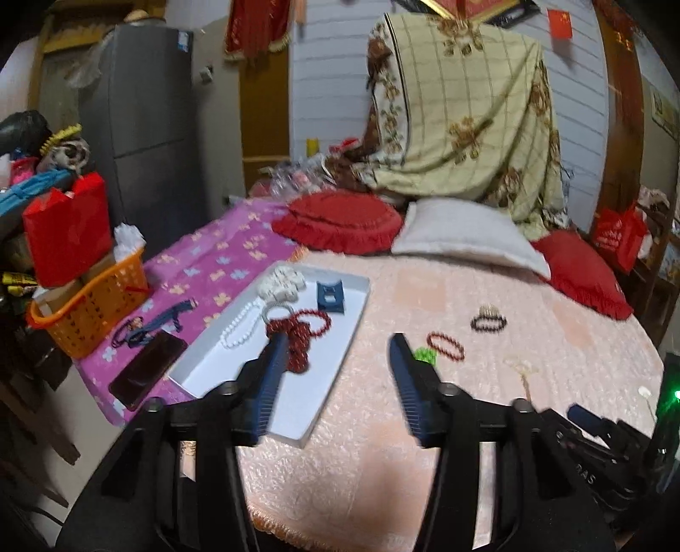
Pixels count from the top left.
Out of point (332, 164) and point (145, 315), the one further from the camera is point (332, 164).
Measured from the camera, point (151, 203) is 108 cm away.
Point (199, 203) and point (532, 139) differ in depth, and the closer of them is point (532, 139).
